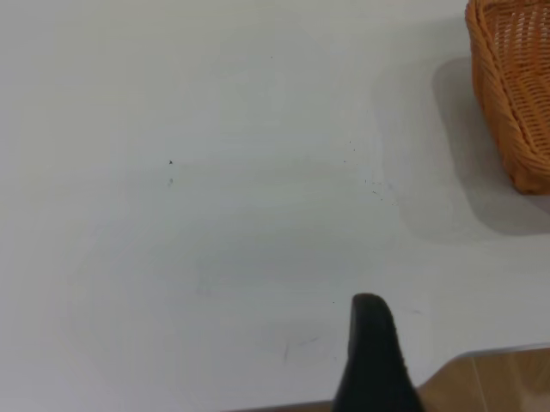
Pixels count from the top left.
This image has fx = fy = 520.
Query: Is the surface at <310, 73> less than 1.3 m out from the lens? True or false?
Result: True
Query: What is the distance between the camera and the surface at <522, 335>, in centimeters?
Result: Approximately 41.8 cm
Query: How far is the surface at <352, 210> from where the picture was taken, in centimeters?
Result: Approximately 47.5 cm
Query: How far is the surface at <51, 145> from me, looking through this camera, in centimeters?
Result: Approximately 52.1 cm
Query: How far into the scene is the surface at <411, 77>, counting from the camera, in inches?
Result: Approximately 21.5 in
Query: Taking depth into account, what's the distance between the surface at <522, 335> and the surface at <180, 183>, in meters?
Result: Approximately 0.320 m
